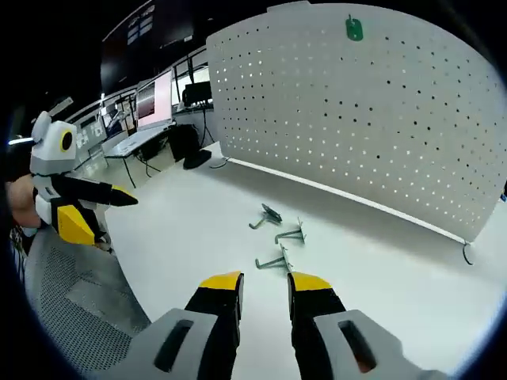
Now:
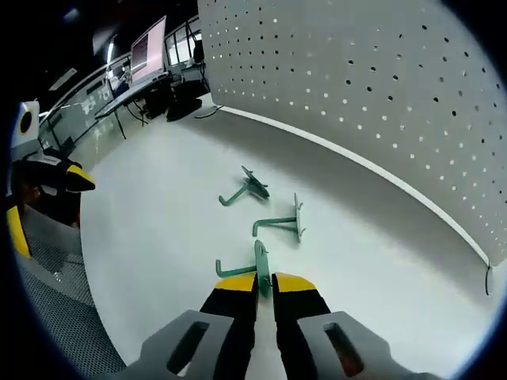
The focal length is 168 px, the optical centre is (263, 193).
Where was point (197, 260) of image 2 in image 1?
[243, 263]
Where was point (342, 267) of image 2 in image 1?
[332, 254]
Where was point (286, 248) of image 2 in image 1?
[297, 248]
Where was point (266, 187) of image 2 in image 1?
[280, 215]
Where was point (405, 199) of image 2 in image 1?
[372, 211]
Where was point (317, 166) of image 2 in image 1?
[308, 199]
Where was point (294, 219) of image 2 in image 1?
[299, 231]
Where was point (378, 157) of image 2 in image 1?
[349, 187]
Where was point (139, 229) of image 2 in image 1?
[188, 250]
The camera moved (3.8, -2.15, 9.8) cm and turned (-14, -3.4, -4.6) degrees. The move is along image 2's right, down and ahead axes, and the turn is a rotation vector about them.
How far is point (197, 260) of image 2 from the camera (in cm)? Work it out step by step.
Match in image 1: (243, 263)
Lens distortion: too large to triangulate
Depth: about 13.0 cm
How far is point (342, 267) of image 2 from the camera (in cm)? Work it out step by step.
Match in image 1: (332, 254)
Lens distortion: too large to triangulate
Depth: about 11.9 cm
